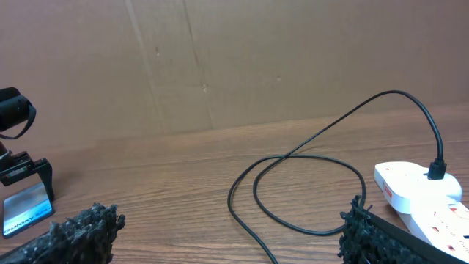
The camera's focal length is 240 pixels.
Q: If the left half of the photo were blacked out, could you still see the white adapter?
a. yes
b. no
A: a. yes
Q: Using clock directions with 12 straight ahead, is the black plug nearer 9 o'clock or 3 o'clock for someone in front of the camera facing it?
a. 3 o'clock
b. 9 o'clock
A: b. 9 o'clock
